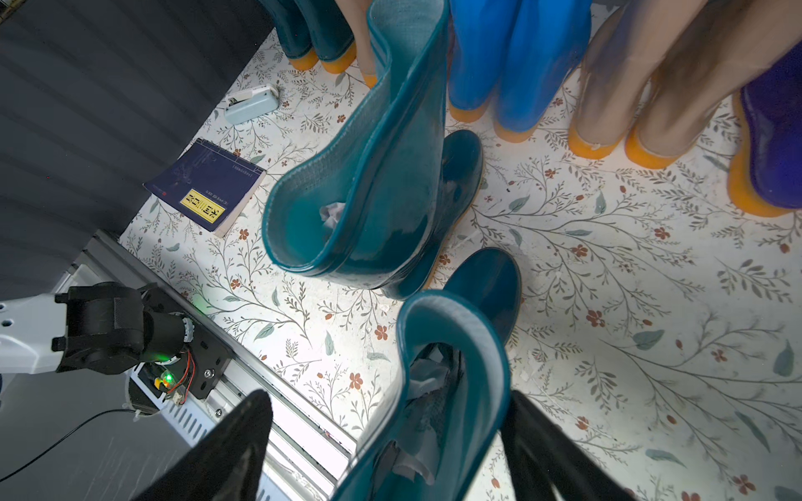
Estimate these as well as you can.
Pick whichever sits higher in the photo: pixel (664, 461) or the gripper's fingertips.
The gripper's fingertips are higher in the photo.
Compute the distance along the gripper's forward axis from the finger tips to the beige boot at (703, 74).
The forward distance from the fingertips along the tool axis to the beige boot at (703, 74) is 22.8cm.
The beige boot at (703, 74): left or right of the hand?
In this image, the beige boot at (703, 74) sits on the gripper's right.
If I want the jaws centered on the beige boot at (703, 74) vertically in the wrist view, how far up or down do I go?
In tool coordinates, the vertical delta from the gripper's pointing axis to the beige boot at (703, 74) is 10.4cm up.
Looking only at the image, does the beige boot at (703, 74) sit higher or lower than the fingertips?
The beige boot at (703, 74) is higher in the image.
